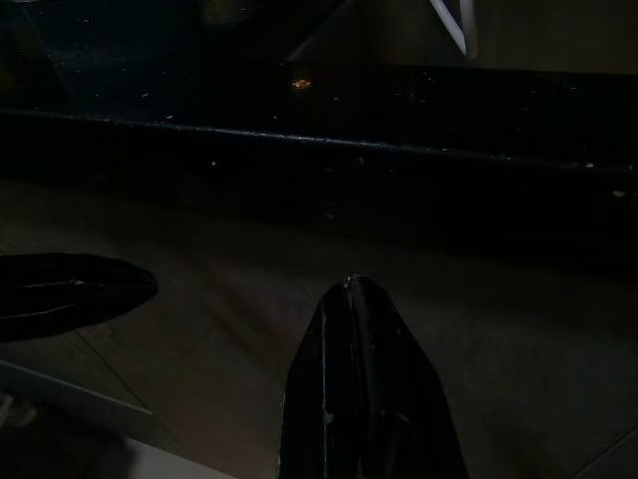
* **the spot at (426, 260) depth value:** 0.180 meters
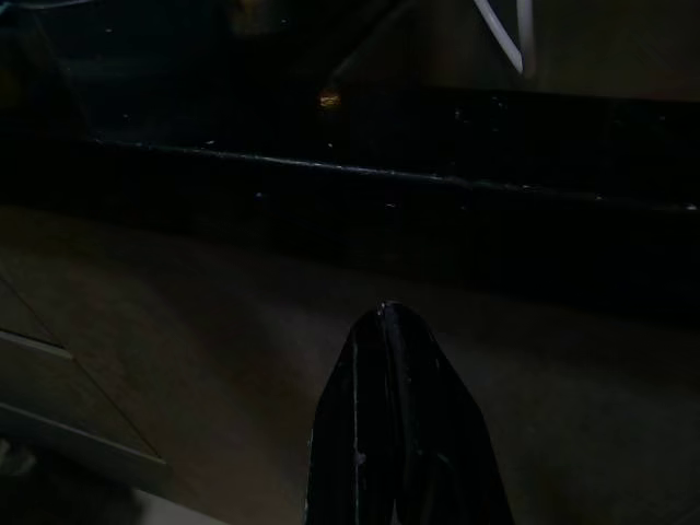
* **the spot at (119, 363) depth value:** 0.408 meters
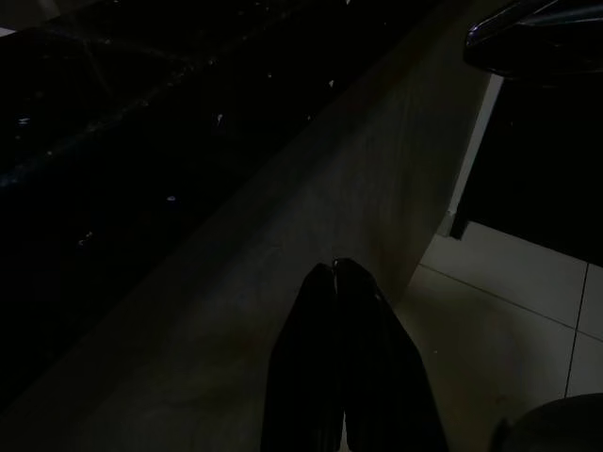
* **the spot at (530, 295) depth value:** 0.966 meters
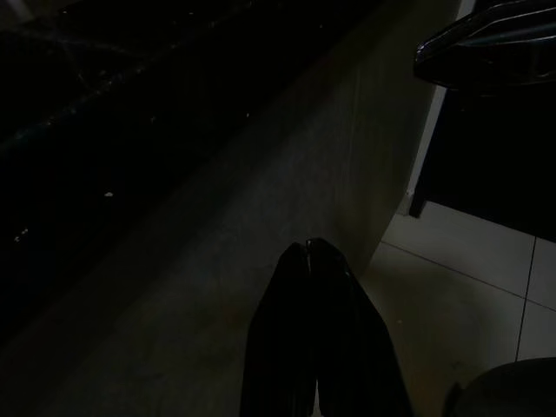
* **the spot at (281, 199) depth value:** 0.281 meters
